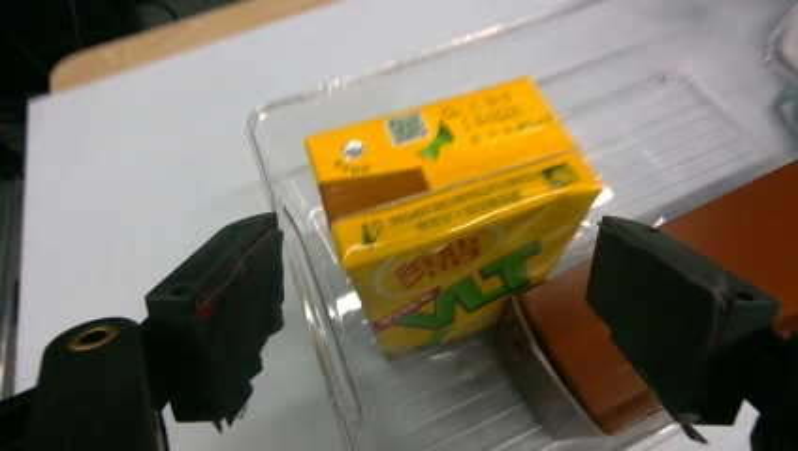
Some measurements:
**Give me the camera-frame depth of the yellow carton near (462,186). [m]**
0.10 m.

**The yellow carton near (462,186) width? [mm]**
61 mm.

